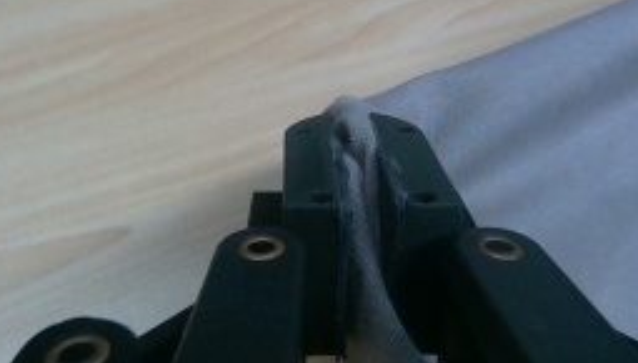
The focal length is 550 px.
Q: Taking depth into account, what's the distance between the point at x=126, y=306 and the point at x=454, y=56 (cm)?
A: 17.8 cm
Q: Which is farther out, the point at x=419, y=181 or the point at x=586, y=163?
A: I'd go with the point at x=586, y=163.
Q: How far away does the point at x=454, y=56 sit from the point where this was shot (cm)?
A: Roughly 25.3 cm.
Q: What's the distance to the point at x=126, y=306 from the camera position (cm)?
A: Its depth is about 17.0 cm.
